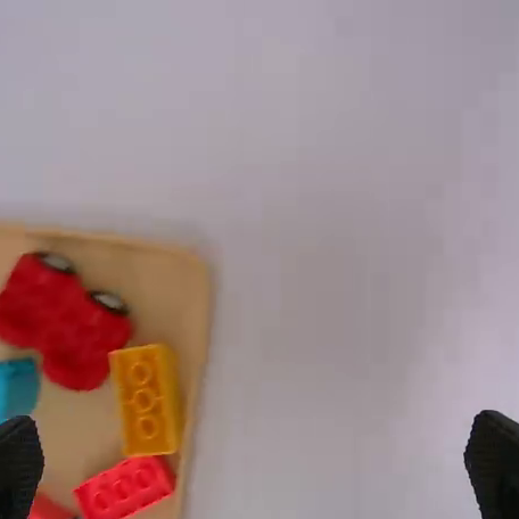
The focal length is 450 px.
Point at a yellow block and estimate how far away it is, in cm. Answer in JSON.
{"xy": [147, 398], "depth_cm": 26.8}
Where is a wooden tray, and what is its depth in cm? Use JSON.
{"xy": [192, 331], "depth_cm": 28.1}
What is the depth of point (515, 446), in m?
0.08
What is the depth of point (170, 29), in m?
0.30
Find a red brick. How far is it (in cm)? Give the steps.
Pixel: (124, 491)
Edge pixels: (112, 468), (137, 514)
Span in pixels = sqrt((137 - 112)^2 + (514 - 468)^2) = 52 px
Real span: about 3.2 cm
Depth = focal length * real span / span in pixels = 450 * 3.2 / 52 = 27.7 cm
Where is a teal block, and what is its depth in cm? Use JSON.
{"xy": [7, 387], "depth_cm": 28.0}
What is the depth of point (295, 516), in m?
0.26
